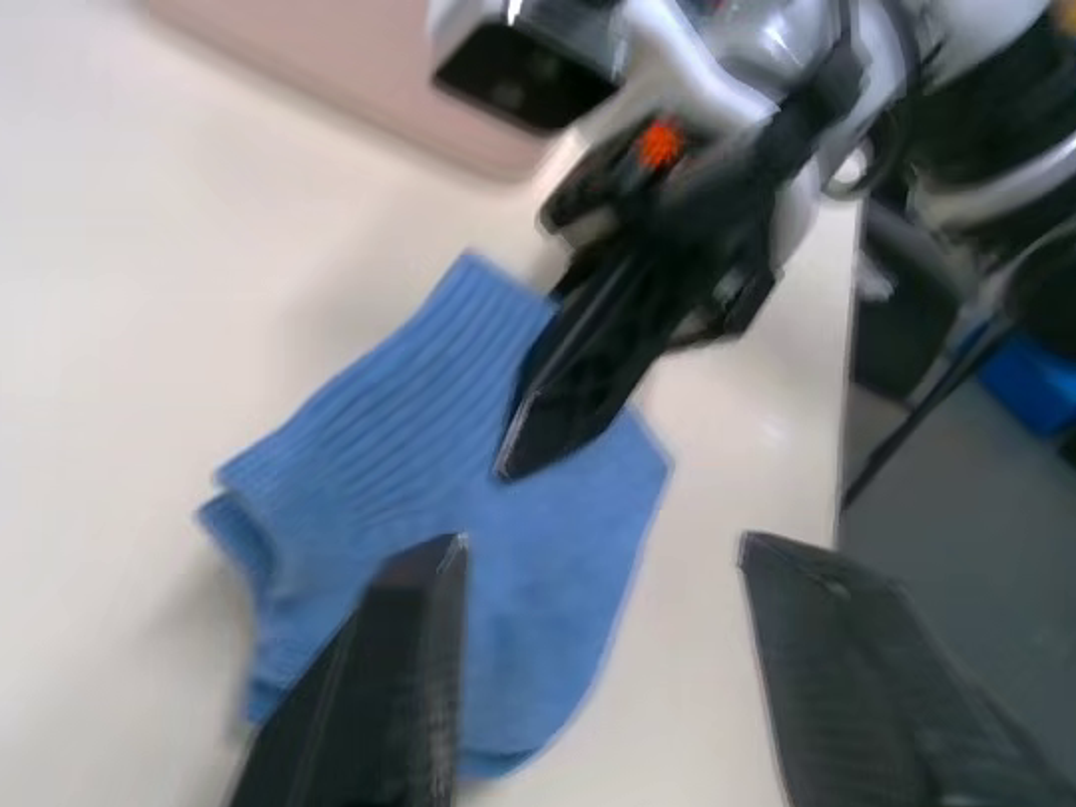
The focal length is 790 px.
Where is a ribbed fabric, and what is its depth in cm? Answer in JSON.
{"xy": [379, 469], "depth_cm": 18.5}
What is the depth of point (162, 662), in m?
0.185
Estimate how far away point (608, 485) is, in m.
0.215
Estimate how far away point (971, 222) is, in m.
0.290
